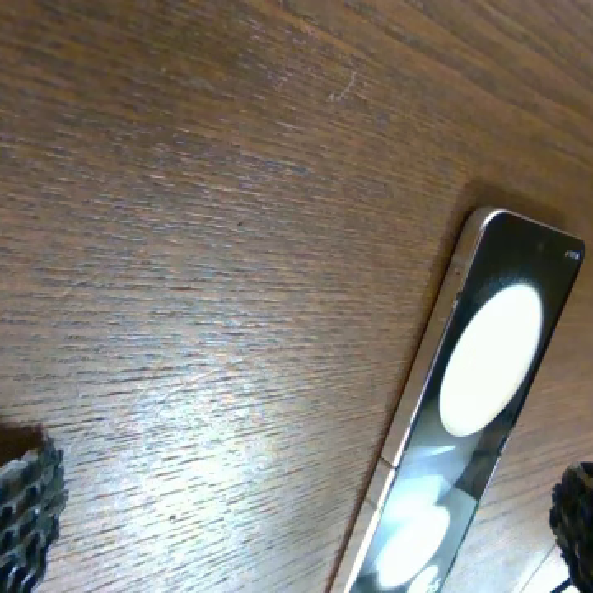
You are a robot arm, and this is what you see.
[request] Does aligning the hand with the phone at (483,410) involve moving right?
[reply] yes
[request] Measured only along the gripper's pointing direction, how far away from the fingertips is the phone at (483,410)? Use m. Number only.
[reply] 0.080
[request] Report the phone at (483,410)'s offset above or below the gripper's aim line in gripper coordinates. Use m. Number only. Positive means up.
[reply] -0.046
